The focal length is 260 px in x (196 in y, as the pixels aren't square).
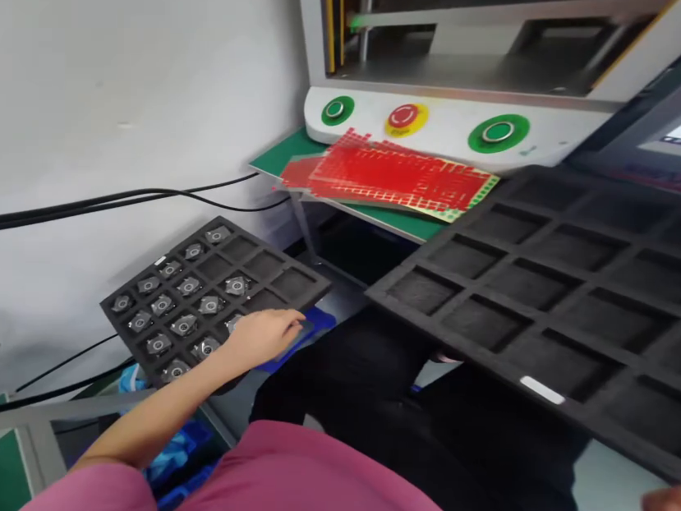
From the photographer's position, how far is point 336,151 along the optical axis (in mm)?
497

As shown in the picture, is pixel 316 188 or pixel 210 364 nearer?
pixel 210 364

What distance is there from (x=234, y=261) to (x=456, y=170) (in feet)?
1.246

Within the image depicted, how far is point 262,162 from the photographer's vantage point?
0.548m

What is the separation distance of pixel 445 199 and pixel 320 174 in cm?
19.5

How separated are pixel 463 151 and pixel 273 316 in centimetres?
39.8

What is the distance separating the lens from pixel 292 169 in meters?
0.511

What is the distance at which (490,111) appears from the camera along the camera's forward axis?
1.446 feet

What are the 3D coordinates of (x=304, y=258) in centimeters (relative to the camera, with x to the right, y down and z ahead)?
(-14.9, 1.7, 110.9)

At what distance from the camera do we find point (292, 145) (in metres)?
0.561

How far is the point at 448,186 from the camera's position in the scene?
0.440m

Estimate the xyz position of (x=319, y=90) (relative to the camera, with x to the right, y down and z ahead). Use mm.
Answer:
(-44, -385, 511)

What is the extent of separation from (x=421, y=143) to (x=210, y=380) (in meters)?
0.523

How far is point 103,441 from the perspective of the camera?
0.642 ft

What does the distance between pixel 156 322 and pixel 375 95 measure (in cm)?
61.9

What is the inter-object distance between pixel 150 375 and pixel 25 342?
1.494 feet

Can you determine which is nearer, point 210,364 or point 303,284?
point 210,364

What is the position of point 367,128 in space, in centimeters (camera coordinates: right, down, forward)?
(3.5, -27.2, 48.8)

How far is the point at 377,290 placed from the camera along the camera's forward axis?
34.2 cm

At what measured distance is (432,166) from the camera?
0.453 meters
